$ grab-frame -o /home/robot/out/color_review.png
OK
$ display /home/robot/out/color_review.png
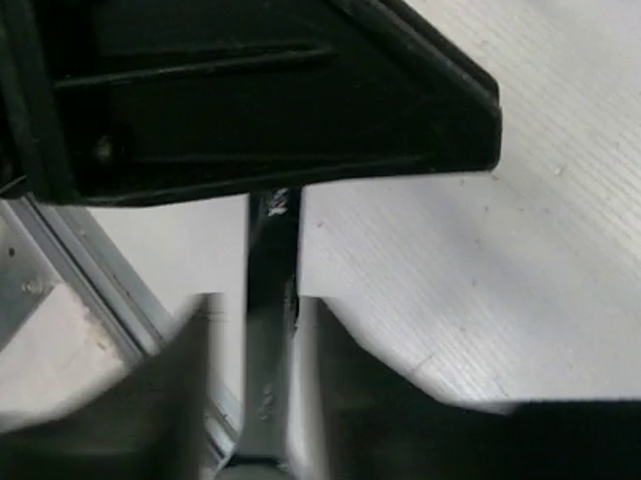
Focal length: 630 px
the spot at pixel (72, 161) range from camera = 11cm.
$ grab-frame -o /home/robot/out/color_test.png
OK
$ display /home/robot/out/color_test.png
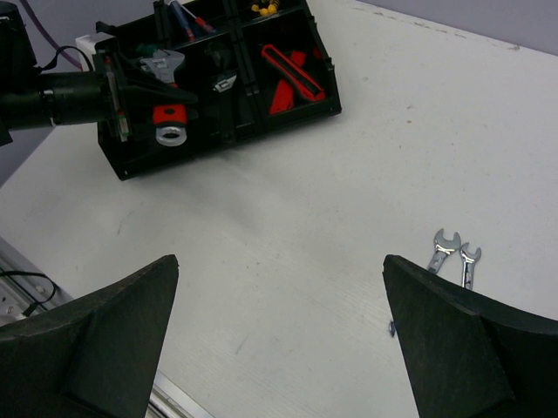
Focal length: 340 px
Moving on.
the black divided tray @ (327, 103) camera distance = 51cm.
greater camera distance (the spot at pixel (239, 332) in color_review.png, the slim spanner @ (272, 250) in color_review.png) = The spot at pixel (239, 332) in color_review.png.
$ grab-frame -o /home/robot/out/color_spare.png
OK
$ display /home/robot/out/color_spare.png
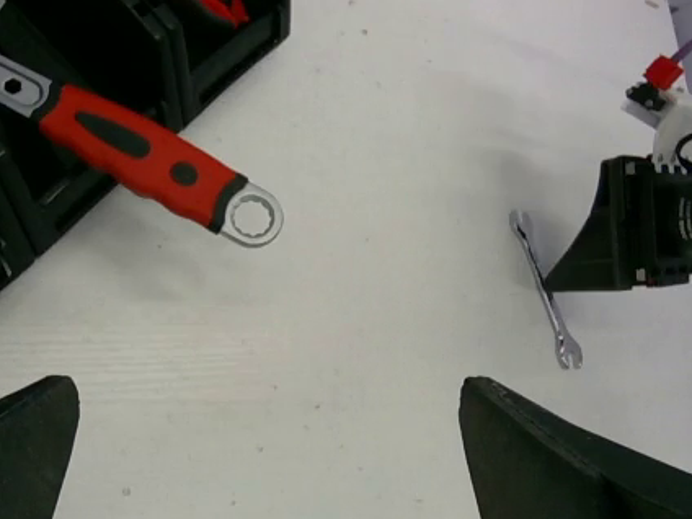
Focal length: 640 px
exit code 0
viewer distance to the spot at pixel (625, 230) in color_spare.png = 49cm.
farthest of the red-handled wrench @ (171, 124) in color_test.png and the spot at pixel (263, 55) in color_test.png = The spot at pixel (263, 55) in color_test.png.
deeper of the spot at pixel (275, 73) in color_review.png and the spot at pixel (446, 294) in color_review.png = The spot at pixel (446, 294) in color_review.png.
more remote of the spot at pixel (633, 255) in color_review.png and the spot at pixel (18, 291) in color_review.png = The spot at pixel (18, 291) in color_review.png.
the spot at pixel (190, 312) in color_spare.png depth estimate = 38cm.
